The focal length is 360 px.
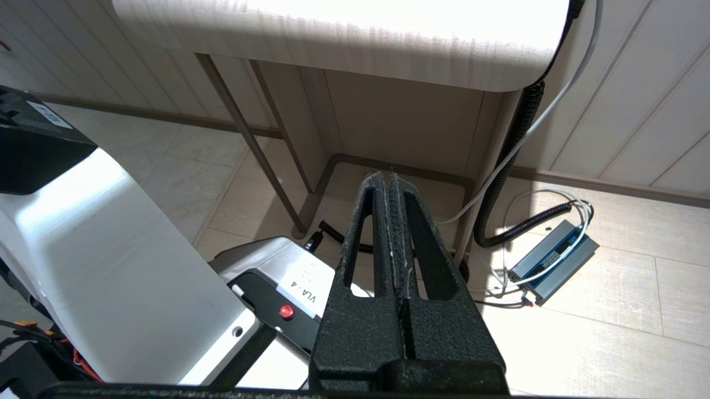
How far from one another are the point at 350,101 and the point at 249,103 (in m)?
0.398

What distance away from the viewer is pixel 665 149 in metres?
0.835

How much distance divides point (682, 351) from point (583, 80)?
0.688 m

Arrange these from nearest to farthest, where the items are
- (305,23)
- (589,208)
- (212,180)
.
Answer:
(305,23) → (589,208) → (212,180)

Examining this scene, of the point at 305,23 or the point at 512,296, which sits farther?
the point at 512,296

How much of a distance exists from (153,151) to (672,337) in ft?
5.377

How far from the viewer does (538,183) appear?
106.2cm

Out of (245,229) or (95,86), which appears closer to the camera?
(245,229)

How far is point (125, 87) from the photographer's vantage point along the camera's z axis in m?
1.279

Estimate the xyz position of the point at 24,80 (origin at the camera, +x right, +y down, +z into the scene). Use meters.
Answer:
(-1.391, -0.486, 1.474)

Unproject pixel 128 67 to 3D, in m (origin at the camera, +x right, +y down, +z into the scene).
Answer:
(-0.761, -0.432, 1.179)

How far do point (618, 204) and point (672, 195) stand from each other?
0.397 ft

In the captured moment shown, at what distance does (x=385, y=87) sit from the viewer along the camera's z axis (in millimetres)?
844

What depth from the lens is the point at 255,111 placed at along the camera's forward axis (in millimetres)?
1169

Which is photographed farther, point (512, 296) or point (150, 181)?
point (150, 181)

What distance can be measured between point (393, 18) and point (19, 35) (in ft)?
5.070

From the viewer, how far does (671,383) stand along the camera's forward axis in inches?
31.51

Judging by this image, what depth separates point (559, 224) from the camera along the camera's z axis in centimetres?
97.7

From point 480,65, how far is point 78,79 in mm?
1586

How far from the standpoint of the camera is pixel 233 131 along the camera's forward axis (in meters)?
1.272

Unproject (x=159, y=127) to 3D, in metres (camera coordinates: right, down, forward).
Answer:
(-0.744, -0.263, 1.335)

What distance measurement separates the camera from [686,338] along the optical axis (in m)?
0.848

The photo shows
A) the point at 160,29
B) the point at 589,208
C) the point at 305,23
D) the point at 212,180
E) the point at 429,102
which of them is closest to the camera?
the point at 305,23
